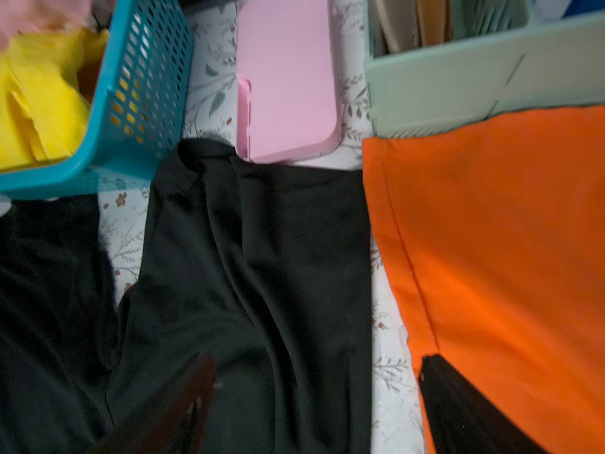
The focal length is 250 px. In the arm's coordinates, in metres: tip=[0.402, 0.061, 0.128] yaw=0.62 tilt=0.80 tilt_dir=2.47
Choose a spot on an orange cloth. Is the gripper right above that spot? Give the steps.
Orange cloth: at (536, 255)
Going straight down, the gripper lands at: (360, 336)
Gap right in the image ≈ 0.123 m
Gap up in the image ≈ 0.054 m
Image right, in the arm's axes = (cos(yaw), sin(yaw)) = (cos(0.62), sin(0.62)) = (0.814, 0.581)
Image up, in the arm's axes = (-sin(yaw), cos(yaw)) = (-0.581, 0.814)
Move = gap right × image right + gap up × image up = 0.123 × (0.814, 0.581) + 0.054 × (-0.581, 0.814) = (0.069, 0.115) m
New position = tip + move = (0.402, 0.061) + (0.069, 0.115) = (0.471, 0.176) m
Distance to move = √(0.069² + 0.115²) = 0.134 m
Lined up (within 0.02 m)? 0.134 ≥ 0.02, so no
